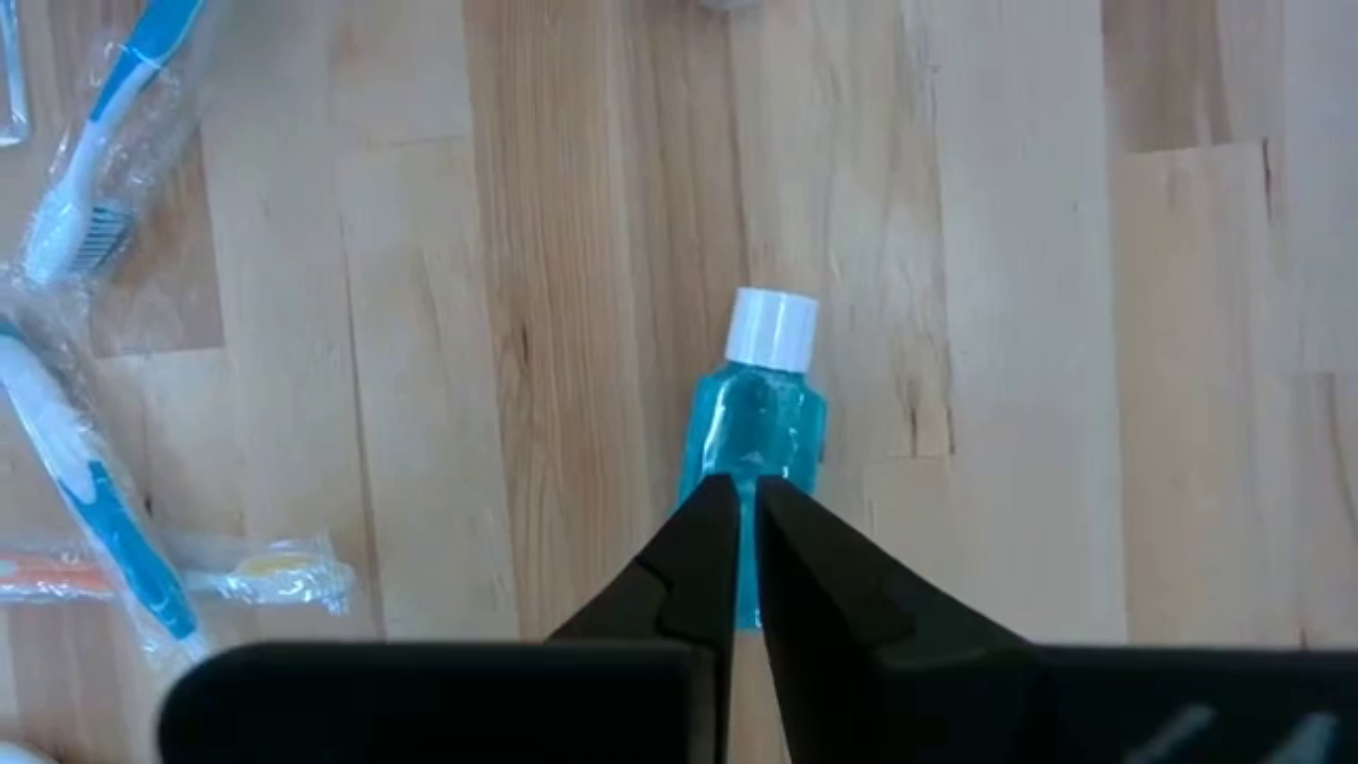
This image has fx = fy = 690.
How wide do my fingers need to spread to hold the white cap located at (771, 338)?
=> 2.2 centimetres.
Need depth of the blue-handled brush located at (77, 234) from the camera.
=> 20.2 centimetres.
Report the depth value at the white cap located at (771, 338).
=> 17.6 centimetres.
